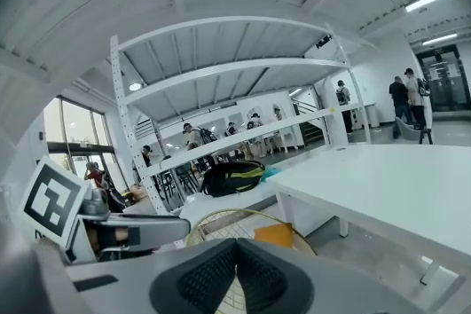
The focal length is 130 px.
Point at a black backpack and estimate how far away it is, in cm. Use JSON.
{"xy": [225, 178], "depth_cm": 90.2}
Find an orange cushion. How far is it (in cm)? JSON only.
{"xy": [278, 234], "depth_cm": 55.3}
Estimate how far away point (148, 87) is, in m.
0.564
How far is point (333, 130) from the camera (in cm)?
152.0
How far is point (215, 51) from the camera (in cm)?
93.6
